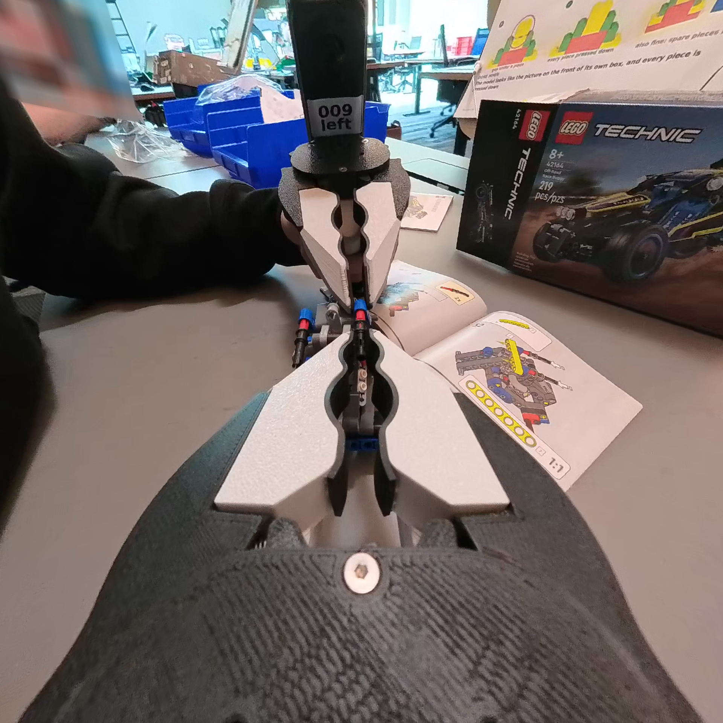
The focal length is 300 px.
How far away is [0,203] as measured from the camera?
0.811 ft

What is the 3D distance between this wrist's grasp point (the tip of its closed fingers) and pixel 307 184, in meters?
0.13

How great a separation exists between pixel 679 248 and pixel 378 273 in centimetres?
24.1

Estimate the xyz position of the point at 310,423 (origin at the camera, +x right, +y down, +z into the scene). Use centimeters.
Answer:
(-1.4, 1.7, 8.3)

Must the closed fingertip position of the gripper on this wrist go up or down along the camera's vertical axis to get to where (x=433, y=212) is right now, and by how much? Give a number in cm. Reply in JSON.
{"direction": "up", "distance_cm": 20.7}

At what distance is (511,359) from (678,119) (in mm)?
187

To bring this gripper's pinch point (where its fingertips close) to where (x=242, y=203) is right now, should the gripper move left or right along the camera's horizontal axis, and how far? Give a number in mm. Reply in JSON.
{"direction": "left", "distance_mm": 115}

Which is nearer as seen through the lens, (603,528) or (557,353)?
(603,528)

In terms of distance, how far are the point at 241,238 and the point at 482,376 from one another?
260 mm

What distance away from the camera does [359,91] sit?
0.679ft

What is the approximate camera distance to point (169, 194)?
1.017 feet

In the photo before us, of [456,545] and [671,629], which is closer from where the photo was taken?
[456,545]

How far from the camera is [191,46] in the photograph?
3600 mm

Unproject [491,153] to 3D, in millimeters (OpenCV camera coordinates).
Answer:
(122, -196, 285)

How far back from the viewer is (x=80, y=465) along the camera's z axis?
7.65 inches

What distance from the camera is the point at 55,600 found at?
0.477 feet

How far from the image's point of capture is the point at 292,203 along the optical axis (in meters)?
0.20

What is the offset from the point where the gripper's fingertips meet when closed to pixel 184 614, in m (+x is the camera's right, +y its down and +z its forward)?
(-0.026, 0.052, -0.108)

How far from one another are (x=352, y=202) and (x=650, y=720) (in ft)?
0.84

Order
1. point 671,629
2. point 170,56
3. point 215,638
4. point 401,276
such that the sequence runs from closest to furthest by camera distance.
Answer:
point 215,638 → point 671,629 → point 401,276 → point 170,56

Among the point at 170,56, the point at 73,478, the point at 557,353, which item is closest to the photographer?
the point at 73,478

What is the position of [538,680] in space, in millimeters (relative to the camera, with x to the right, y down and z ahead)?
(23, 41, 39)

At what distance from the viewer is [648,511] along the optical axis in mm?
161

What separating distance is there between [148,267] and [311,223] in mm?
221

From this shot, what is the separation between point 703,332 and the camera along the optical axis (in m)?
0.25

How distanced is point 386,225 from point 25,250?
33.0cm

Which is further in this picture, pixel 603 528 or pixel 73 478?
pixel 73 478
